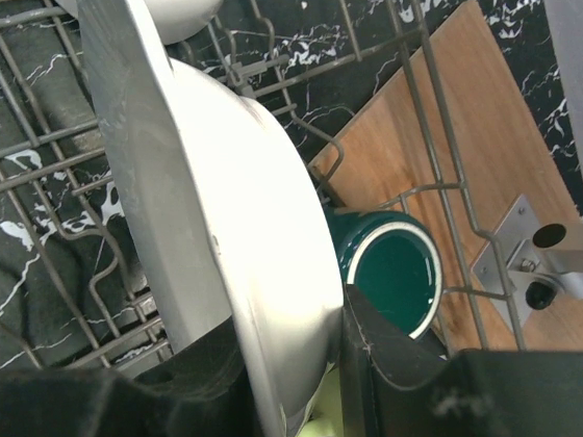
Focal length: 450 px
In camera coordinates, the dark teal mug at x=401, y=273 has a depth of 9.9 inches.
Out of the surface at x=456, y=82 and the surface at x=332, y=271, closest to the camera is the surface at x=332, y=271.
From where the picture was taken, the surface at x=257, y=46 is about 11.9 inches away.
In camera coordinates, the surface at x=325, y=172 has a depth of 12.6 inches.
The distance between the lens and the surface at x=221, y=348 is 3.5 inches.
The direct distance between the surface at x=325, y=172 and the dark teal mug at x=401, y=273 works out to 3.9 inches.
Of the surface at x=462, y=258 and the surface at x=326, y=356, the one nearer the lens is the surface at x=326, y=356.
